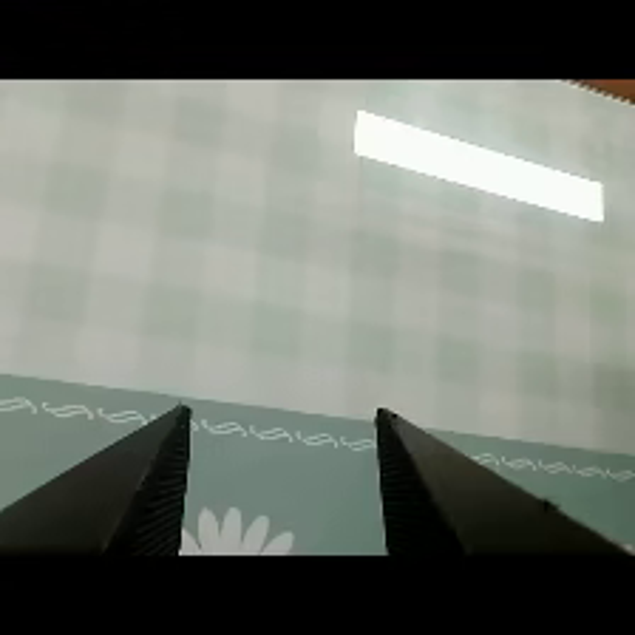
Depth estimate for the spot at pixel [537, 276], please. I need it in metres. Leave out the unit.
0.593

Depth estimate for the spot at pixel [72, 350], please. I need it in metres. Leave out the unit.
0.446

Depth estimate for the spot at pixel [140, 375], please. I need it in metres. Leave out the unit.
0.455

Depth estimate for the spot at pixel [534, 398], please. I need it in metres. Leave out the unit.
0.559

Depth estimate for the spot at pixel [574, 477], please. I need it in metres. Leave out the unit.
0.552

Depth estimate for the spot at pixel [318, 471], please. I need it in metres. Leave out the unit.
0.480

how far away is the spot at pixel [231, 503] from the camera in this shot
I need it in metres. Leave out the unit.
0.453

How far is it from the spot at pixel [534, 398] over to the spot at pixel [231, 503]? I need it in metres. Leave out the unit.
0.268

